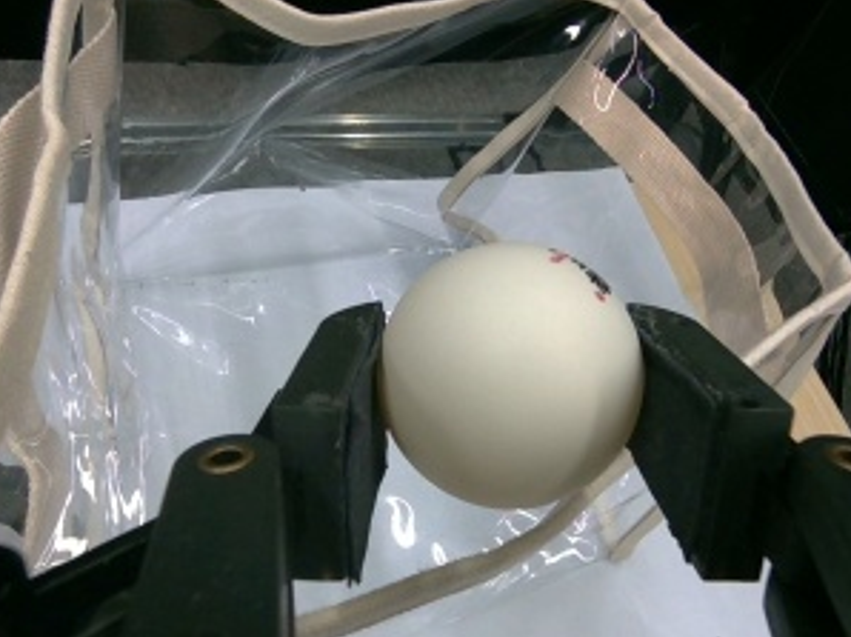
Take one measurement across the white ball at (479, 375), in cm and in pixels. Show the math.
Real size ≈ 3.7 cm
Opposite edges: (381, 375), (641, 375)
Size in the image = 641 - 381 = 260 px
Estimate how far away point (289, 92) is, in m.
0.241
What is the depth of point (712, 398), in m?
0.072
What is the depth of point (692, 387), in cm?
7.6
